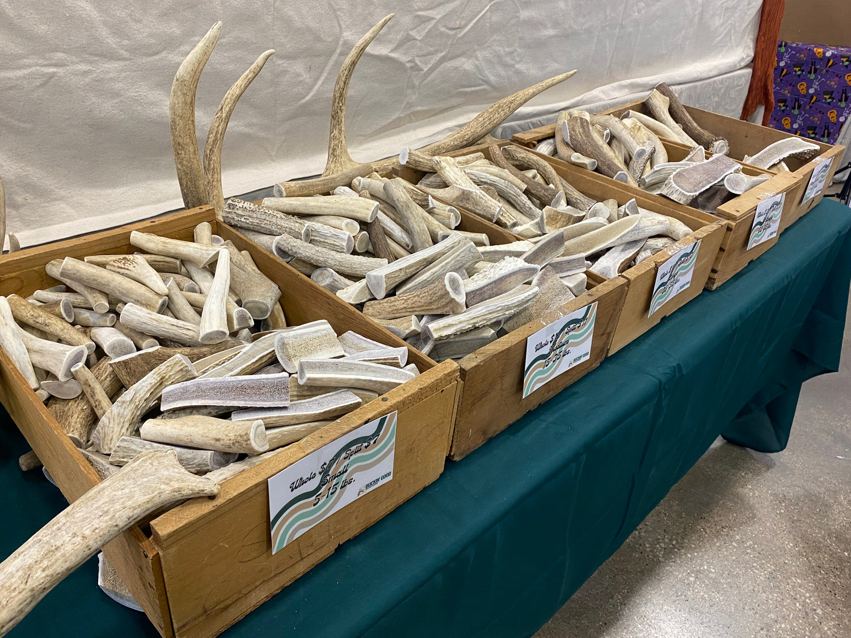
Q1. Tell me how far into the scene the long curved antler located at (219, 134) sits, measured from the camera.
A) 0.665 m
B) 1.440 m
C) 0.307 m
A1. B) 1.440 m

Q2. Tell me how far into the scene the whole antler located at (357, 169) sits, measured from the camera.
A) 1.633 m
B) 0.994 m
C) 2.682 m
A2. A) 1.633 m

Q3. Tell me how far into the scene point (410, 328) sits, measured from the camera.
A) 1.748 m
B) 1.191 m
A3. B) 1.191 m

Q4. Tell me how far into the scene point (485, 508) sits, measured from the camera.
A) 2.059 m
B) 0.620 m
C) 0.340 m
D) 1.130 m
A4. D) 1.130 m

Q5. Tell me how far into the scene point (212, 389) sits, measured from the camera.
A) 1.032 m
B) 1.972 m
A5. A) 1.032 m

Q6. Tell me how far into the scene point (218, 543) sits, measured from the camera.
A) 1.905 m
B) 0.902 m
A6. B) 0.902 m

